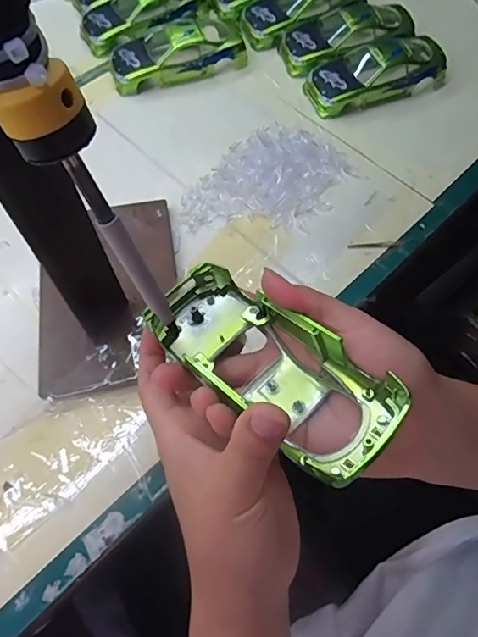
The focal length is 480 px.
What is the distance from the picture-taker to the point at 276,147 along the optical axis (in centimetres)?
40.7

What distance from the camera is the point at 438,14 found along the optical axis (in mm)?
506

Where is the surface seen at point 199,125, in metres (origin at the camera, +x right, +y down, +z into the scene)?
(-0.036, -0.175, 0.437)

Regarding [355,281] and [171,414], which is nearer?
[171,414]

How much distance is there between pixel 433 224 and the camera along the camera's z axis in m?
0.391

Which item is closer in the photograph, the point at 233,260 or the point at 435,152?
the point at 233,260

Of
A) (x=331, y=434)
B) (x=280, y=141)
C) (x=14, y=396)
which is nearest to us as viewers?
(x=331, y=434)

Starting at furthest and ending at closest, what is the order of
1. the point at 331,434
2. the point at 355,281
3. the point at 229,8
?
the point at 229,8, the point at 355,281, the point at 331,434

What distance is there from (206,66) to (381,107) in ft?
0.558

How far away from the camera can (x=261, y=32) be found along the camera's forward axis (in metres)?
0.475

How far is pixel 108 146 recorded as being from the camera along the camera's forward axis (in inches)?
16.65

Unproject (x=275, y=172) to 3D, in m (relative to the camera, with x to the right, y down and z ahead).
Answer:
(0.031, -0.121, 0.401)

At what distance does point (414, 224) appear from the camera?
390mm

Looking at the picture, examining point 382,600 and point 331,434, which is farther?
point 382,600

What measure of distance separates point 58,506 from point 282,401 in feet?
0.535

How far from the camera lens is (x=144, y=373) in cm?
25.1

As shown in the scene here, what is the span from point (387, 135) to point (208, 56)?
18.1 cm

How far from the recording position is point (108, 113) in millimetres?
441

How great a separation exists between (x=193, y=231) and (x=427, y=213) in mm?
192

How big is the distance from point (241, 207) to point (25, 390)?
214 millimetres

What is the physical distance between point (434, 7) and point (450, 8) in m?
0.018

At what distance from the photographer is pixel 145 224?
0.375 meters

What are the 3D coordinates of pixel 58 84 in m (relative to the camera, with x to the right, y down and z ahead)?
(-0.055, -0.071, 0.147)
